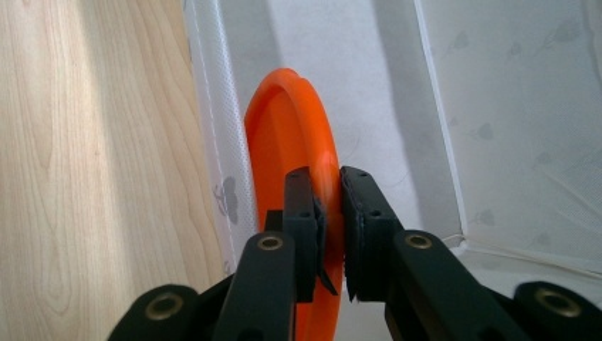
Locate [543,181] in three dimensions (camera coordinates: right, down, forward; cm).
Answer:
(21.8, 1.0, 27.5)

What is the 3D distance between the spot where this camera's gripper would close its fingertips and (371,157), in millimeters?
239

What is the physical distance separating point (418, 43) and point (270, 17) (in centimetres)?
17.8

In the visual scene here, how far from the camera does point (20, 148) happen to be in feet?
0.830

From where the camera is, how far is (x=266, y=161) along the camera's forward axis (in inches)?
7.81

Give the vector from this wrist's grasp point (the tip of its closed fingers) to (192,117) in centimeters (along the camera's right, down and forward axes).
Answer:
(-11.1, -5.7, 18.0)

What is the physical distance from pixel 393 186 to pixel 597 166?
16.6 centimetres

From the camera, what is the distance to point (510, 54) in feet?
0.934

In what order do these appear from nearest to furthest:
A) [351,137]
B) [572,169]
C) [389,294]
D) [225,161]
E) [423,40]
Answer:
[389,294], [225,161], [572,169], [351,137], [423,40]

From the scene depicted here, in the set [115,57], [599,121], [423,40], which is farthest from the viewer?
[423,40]

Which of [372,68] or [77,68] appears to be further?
[372,68]

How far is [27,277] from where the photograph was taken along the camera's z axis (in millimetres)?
248

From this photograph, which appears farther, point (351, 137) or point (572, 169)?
point (351, 137)

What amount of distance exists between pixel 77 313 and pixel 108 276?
0.036m

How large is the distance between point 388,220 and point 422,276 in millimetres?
19

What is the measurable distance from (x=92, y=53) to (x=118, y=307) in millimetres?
225

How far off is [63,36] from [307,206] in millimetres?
307

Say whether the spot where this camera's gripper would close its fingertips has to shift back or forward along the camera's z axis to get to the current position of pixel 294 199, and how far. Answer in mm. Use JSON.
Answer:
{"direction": "back", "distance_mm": 24}

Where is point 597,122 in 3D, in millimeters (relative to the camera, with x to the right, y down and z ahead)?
(225, -36, 233)

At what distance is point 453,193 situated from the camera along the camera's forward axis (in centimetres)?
36.2

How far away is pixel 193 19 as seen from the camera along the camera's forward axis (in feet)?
0.439

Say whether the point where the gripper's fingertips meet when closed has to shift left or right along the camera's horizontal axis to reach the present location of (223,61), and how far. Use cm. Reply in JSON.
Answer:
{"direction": "left", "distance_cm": 3.7}

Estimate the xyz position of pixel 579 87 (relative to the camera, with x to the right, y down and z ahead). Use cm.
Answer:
(21.8, -6.5, 23.9)

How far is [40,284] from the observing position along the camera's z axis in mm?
250

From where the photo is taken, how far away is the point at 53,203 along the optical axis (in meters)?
0.257

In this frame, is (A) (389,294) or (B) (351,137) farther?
(B) (351,137)

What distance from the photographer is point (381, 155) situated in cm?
34.3
